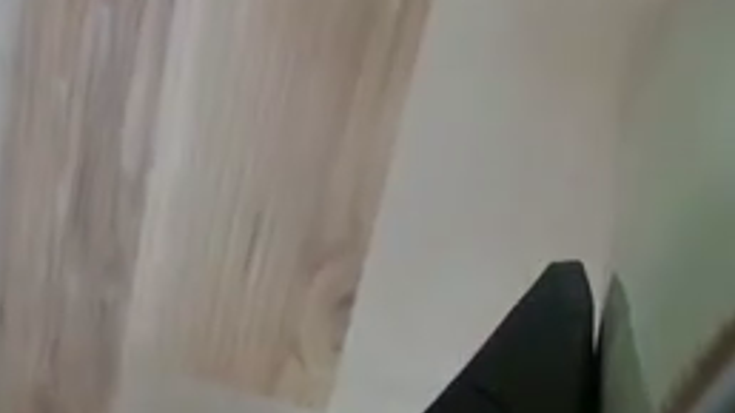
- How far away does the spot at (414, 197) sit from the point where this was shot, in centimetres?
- 18.1 cm.
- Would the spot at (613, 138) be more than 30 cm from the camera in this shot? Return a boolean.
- False
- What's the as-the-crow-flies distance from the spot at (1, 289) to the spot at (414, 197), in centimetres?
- Close to 9.0 cm.
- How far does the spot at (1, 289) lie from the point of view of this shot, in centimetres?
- It's about 20.8 cm away.
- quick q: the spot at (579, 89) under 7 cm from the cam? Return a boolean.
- False
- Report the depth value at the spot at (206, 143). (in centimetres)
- Estimated at 18.5 cm.
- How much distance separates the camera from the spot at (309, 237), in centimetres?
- Its depth is about 18.9 cm.
